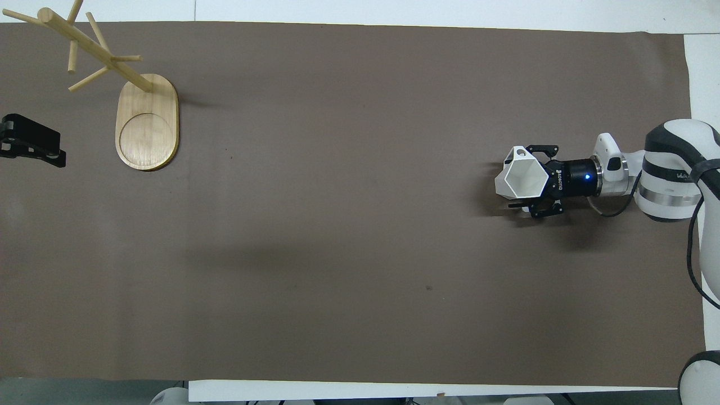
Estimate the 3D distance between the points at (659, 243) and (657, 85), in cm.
36.2
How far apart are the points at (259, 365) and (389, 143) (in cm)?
55.8
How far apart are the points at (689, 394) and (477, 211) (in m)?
0.480
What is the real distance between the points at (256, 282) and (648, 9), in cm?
109.8
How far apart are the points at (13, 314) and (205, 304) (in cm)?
40.4
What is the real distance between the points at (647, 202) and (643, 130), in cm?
27.9
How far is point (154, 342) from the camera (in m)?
0.814
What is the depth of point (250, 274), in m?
0.840
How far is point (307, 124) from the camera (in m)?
0.869
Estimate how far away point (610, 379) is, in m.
0.819
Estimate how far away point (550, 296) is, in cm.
83.8
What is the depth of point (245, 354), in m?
0.821
